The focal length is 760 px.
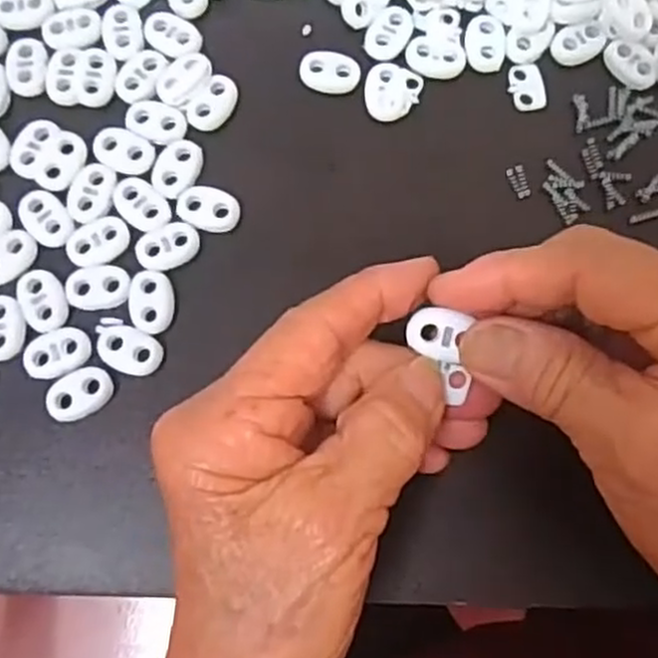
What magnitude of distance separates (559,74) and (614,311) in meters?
0.14

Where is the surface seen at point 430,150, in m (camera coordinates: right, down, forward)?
(0.038, -0.067, 0.283)

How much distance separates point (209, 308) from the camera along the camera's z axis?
271 mm

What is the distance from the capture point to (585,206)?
0.28m

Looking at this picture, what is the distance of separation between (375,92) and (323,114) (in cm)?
2.1

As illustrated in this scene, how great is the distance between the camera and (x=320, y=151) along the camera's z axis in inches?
11.12

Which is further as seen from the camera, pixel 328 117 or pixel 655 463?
pixel 328 117

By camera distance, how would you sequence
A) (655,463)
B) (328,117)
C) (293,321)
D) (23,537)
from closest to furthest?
(655,463)
(293,321)
(23,537)
(328,117)

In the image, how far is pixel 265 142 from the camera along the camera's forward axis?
0.28 meters

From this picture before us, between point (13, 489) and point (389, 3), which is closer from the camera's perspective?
point (13, 489)

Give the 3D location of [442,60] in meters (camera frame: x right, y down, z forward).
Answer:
(0.043, -0.102, 0.284)

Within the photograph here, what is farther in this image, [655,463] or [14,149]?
[14,149]

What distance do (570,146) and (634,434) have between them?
0.455 feet

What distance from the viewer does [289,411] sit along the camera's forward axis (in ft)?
0.62

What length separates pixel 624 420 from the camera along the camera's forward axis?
182 mm

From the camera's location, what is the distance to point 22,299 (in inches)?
10.51

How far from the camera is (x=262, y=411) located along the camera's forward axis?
18.3 cm

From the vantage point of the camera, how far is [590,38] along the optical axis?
0.932 ft

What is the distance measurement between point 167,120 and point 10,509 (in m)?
0.15

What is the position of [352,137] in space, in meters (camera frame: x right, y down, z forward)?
(0.009, -0.072, 0.283)

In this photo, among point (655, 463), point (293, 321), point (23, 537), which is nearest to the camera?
point (655, 463)

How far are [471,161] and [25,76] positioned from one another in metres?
0.17
